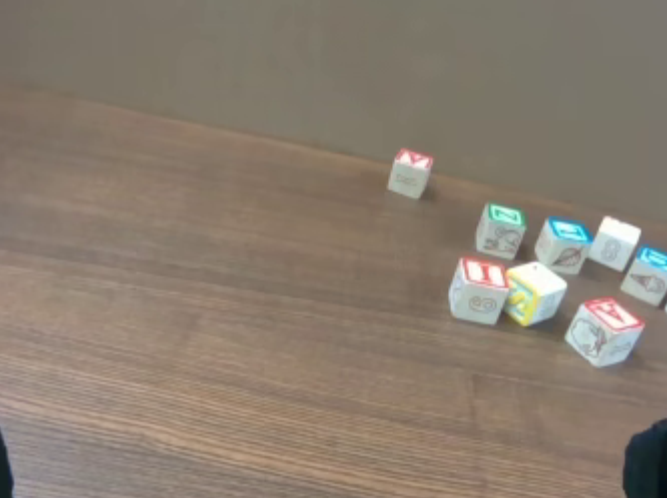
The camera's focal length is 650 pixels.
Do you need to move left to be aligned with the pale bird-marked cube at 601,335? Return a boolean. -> false
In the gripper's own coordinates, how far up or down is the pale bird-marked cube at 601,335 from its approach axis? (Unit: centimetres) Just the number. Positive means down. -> 17.0
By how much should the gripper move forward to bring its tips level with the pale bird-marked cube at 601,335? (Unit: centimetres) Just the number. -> 26.8
